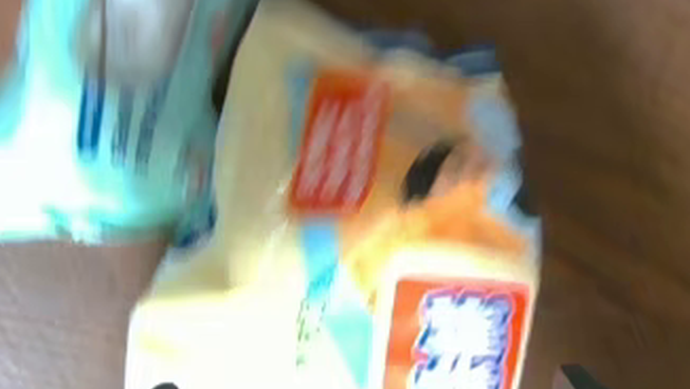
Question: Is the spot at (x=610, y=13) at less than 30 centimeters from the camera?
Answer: Yes

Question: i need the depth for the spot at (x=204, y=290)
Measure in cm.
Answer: 14.9 centimeters

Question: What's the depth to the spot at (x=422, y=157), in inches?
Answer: 6.2 inches

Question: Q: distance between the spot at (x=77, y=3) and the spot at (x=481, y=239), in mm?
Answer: 106 millimeters

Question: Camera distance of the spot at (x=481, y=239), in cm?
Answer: 16.0 centimeters

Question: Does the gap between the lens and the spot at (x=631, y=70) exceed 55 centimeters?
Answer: No

